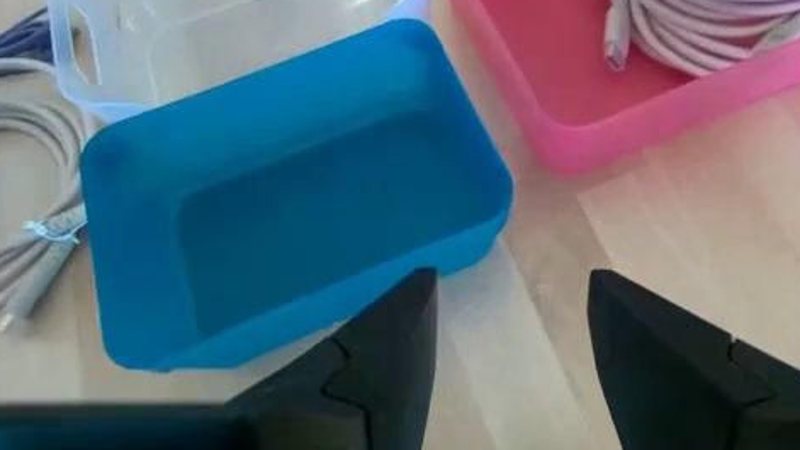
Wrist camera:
Question: gripper pushed 11 centimetres where it points... still short of the blue bin @ (x=292, y=209)? Reply YES or NO.
Answer: YES.

Question: Camera view: the blue bin @ (x=292, y=209) left or right of the gripper?
Answer: Left!

